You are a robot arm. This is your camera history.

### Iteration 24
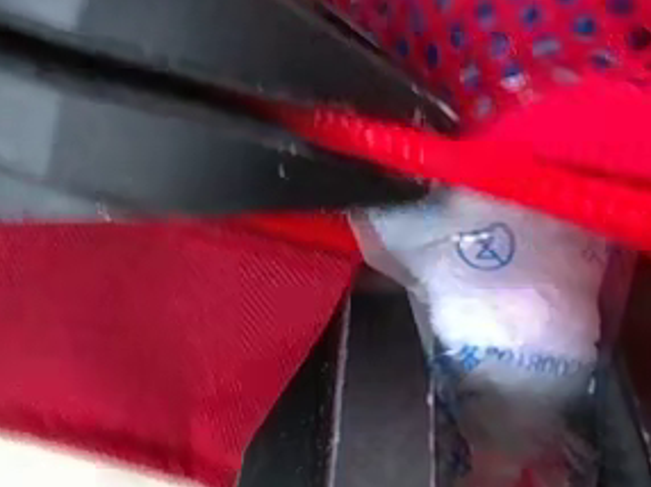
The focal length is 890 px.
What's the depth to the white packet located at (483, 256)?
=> Depth: 2.9 in.

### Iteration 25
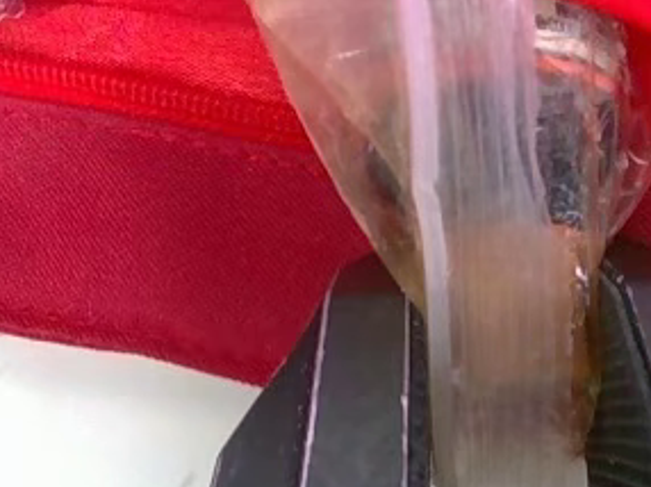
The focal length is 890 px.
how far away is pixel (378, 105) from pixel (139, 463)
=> Looks like 2.5 in.
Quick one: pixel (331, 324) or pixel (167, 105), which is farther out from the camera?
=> Pixel (167, 105) is deeper.
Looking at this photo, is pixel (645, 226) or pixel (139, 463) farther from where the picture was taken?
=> I think pixel (139, 463).
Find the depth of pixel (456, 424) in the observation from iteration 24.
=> 2.8 in.

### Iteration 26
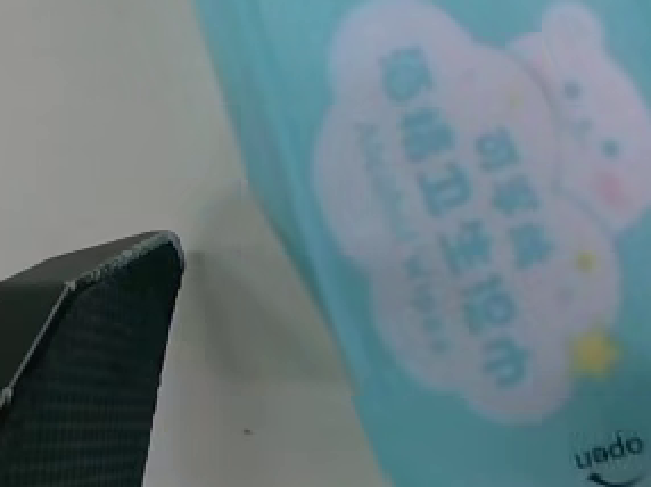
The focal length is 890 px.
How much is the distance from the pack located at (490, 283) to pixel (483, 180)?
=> It comes to 0.4 in.
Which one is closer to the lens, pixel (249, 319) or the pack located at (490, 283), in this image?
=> The pack located at (490, 283) is closer to the camera.
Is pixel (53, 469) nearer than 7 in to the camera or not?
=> Yep.
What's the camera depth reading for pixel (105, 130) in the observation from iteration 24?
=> Its depth is about 2.6 in.
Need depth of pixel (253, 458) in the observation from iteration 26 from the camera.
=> It's 4.0 in away.
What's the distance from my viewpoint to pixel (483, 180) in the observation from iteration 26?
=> I'd say 3.1 in.
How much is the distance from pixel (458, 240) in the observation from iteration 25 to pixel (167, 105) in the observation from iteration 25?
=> About 1.9 in apart.
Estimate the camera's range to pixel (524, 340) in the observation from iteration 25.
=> I'd say 3.0 in.
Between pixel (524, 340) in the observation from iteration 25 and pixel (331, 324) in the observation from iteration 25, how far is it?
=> Somewhere around 0.7 in.
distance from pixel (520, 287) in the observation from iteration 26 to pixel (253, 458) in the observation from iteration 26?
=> My estimate is 1.6 in.
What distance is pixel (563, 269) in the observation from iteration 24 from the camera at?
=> Around 2.8 in.
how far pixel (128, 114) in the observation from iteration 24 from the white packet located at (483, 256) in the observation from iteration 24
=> My estimate is 1.2 in.
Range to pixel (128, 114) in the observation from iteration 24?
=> 2.6 in or so.
